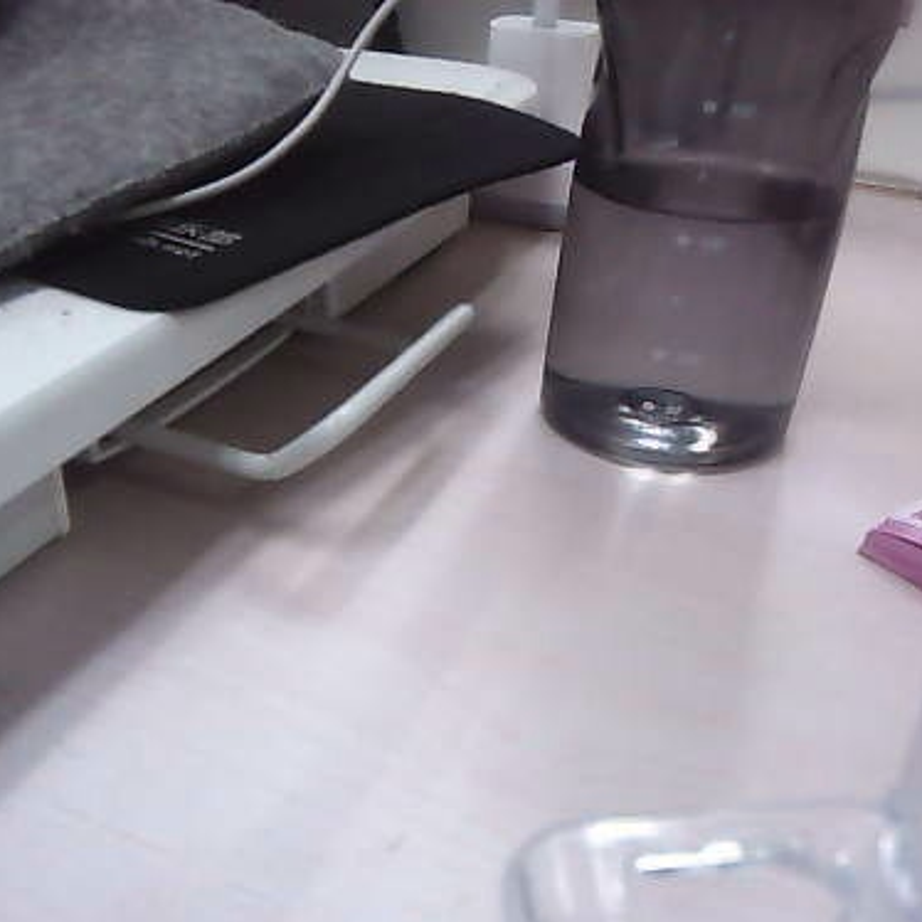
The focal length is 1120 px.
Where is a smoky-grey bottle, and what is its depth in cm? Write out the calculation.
Location: (723, 129)
Endpoints: (571, 201), (835, 242)
Size in the image = √((835 - 571)² + (242 - 201)²) = 267 px
True size ≈ 6.6 cm
Distance = focal length × true size / size in the image = 1120 × 6.6 / 267 = 27.7 cm
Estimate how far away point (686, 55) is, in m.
0.254
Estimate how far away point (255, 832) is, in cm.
19.4
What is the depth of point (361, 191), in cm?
29.7
